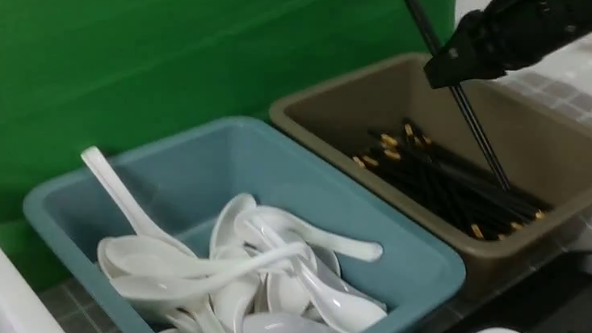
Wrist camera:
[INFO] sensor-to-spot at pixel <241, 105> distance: 72.7 cm
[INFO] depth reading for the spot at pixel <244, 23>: 68.3 cm
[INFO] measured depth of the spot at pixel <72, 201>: 62.9 cm
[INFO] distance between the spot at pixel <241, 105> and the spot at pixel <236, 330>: 26.0 cm
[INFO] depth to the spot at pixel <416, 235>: 56.8 cm
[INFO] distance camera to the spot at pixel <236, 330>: 54.2 cm
